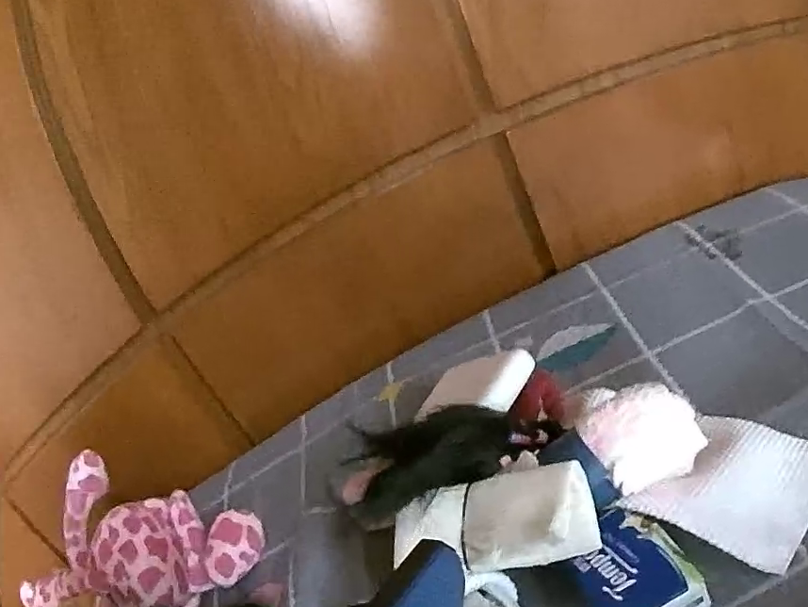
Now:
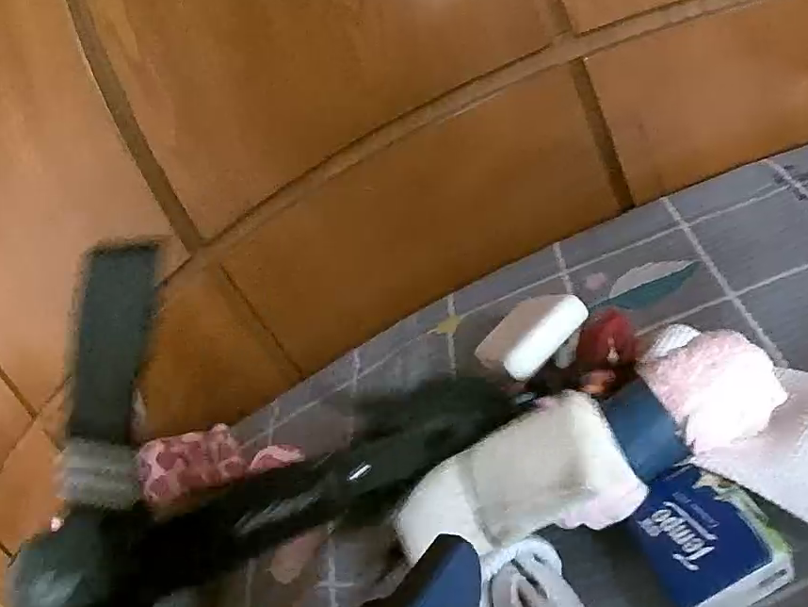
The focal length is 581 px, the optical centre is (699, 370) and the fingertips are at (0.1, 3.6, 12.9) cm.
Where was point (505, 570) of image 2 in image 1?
[474, 596]
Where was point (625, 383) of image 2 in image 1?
[556, 436]
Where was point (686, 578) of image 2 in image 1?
out of view
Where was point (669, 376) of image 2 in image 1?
[597, 427]
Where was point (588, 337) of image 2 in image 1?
[522, 399]
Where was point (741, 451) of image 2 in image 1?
[662, 493]
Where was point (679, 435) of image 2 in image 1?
[608, 479]
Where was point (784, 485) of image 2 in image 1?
[704, 521]
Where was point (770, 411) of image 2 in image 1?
[694, 453]
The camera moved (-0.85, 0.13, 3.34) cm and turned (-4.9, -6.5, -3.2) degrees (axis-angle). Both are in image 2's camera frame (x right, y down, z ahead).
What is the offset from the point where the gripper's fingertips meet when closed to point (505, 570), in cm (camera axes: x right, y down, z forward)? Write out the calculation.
In image 1: (474, 596)
Lens distortion: too large to triangulate
Depth: about 23.0 cm
Right of the camera: about -8.4 cm
Down from the camera: about 8.6 cm
Offset = (right, down, depth) - fingertips = (-8.4, 8.6, 23.0) - (0.1, 3.6, 12.9) = (-8.5, 5.0, 10.1) cm
Between the fingers? no
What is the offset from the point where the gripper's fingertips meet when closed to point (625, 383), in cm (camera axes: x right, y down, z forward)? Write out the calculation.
In image 1: (556, 436)
Lens distortion: small
With the camera's turn undone = (556, 436) rotated by (4.9, 6.5, 3.2) degrees = (623, 379)
Parallax in y = 379 - 383 = -4 px, too small to triangulate
Depth: about 29.4 cm
Right of the camera = (x - centre x) * depth / focal length = (625 - 699) * 29.4 / 581 = -3.7 cm
Down from the camera = (y - centre y) * depth / focal length = (383 - 370) * 29.4 / 581 = 0.7 cm
Offset = (right, down, depth) - fingertips = (-3.7, 0.7, 29.4) - (0.1, 3.6, 12.9) = (-3.8, -2.9, 16.5) cm
Between the fingers? no
